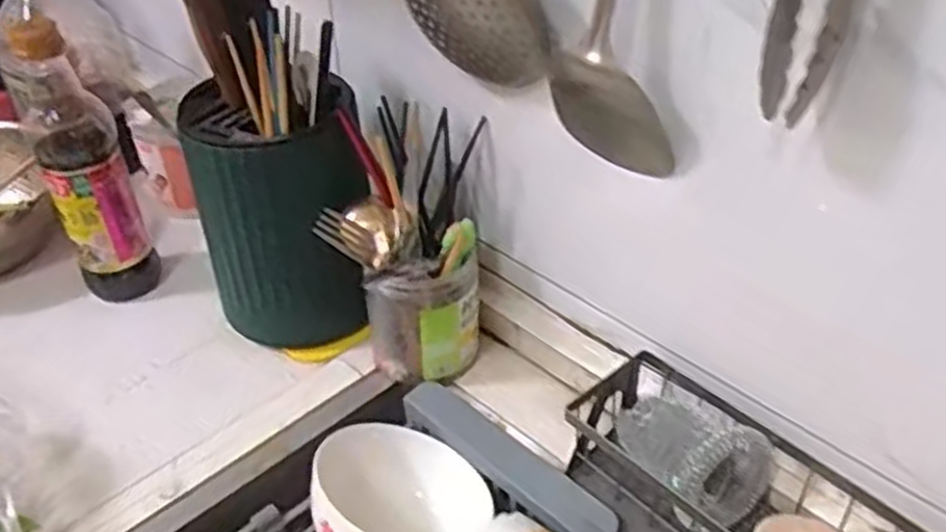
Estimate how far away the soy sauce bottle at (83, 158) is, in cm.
75.8
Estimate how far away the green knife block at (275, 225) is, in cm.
73.8
